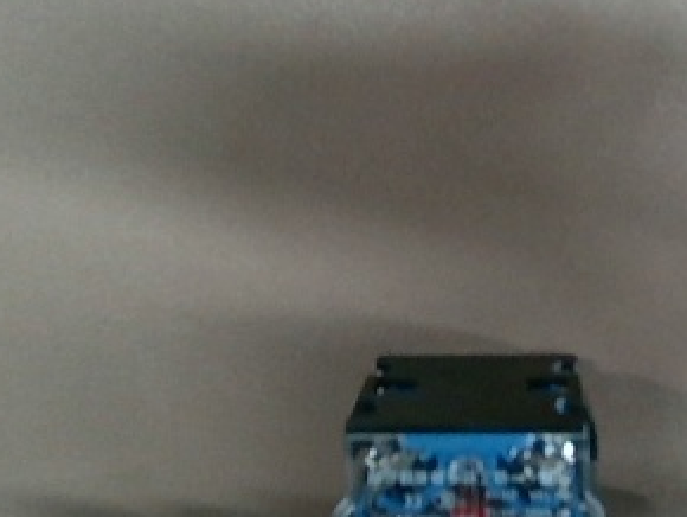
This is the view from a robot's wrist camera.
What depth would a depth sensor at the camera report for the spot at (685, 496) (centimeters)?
~14.4 cm

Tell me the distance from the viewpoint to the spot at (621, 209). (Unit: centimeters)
~13.4 cm

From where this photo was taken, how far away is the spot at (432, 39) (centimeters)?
~13.2 cm

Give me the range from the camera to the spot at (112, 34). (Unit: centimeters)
~14.1 cm

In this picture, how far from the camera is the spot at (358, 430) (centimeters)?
~12.4 cm

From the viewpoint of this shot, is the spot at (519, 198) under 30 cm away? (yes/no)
Yes

